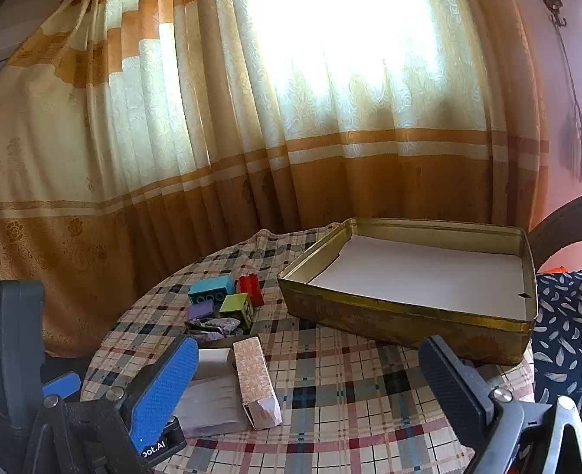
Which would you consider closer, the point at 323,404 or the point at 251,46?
the point at 323,404

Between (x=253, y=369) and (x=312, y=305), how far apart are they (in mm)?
109

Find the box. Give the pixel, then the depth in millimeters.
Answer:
(413, 321), 209 millimeters

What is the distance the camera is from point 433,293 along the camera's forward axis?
0.899ft

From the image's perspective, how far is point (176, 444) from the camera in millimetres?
96

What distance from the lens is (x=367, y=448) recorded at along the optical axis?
141 millimetres

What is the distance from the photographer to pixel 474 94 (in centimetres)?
40.9

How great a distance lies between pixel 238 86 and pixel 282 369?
2.507 ft

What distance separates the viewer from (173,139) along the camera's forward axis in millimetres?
905

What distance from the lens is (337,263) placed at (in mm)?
408

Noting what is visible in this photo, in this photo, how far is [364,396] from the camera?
0.19 meters

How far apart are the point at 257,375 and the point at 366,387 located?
95 millimetres

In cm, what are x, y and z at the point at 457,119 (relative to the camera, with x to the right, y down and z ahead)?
(39.3, -29.4, 50.6)

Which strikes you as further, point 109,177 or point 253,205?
point 109,177

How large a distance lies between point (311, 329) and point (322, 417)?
11.9 centimetres

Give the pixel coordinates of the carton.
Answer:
(257,382)

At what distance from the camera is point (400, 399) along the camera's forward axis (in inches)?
6.86

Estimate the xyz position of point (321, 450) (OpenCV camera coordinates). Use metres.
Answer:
(0.020, 0.157, 0.150)

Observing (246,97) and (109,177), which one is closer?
(246,97)
